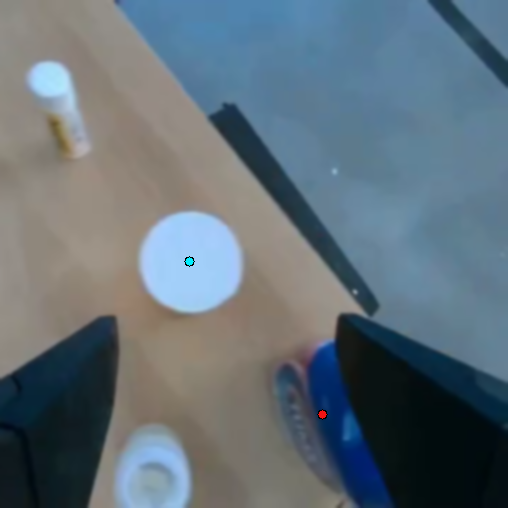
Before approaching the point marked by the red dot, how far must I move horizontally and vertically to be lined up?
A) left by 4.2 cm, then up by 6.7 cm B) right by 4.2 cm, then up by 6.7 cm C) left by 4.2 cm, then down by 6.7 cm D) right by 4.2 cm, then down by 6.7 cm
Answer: D) right by 4.2 cm, then down by 6.7 cm
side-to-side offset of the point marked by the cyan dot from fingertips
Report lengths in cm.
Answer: Left by 1.1 cm.
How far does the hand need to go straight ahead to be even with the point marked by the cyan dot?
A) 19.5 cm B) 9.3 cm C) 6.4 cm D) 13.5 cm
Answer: B) 9.3 cm
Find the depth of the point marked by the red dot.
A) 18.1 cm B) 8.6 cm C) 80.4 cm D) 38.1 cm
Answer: A) 18.1 cm
